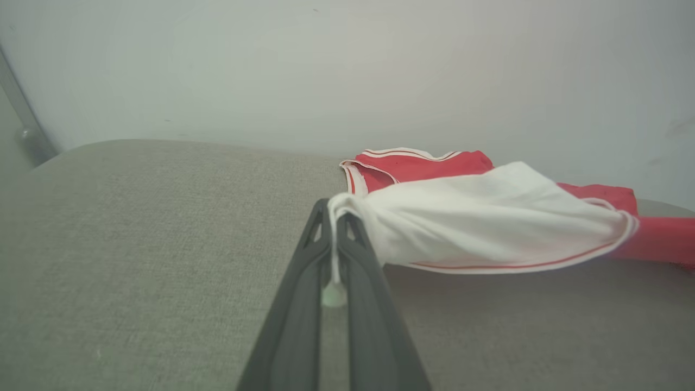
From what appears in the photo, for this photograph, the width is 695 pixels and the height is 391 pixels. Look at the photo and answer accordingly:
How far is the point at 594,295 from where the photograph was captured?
239 mm

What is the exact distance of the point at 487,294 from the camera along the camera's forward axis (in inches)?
8.85

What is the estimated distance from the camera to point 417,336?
0.617 ft

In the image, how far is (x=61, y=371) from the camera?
139 mm

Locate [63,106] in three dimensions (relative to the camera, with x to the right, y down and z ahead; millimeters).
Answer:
(-584, -162, 522)

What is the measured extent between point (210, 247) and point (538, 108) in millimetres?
626

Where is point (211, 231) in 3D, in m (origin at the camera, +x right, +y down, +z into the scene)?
(-0.120, 0.041, 0.236)

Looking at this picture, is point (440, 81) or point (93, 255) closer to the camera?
point (93, 255)

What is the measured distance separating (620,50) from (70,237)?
83.9cm

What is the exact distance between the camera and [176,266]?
203 millimetres

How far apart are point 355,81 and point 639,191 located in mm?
806

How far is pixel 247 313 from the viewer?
0.602ft

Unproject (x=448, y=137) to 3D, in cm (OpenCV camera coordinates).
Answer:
(21.5, -10.1, 56.3)

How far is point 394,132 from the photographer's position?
55.4 centimetres

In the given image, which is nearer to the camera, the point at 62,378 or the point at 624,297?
the point at 62,378

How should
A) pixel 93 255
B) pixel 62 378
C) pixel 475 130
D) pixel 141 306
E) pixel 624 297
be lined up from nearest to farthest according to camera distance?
1. pixel 62 378
2. pixel 141 306
3. pixel 93 255
4. pixel 624 297
5. pixel 475 130

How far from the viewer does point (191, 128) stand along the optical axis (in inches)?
21.69

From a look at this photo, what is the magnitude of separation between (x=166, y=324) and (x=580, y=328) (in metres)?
0.313

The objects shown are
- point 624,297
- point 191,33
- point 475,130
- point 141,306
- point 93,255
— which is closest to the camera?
point 141,306

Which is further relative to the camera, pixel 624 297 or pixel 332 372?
pixel 624 297

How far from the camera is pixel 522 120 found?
546 mm

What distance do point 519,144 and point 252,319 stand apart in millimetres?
622

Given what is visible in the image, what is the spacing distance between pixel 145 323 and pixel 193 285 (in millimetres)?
35
